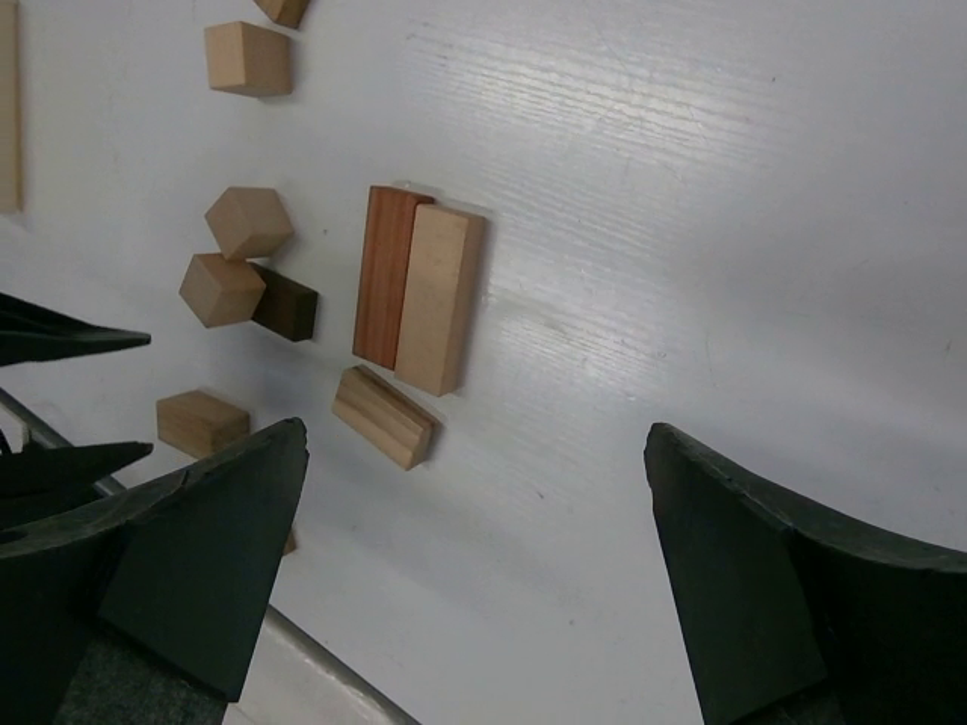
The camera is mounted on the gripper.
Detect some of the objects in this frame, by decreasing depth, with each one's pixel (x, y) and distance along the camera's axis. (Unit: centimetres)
1. light wooden block: [197, 423], 38.1 cm
2. dark brown wooden block: [287, 308], 33.6 cm
3. wooden cube: [245, 222], 31.8 cm
4. light wooden block: [221, 292], 31.7 cm
5. light wooden block: [387, 419], 31.5 cm
6. light wooden block: [245, 59], 29.3 cm
7. reddish brown wooden block: [392, 212], 28.5 cm
8. light wooden block: [446, 245], 27.4 cm

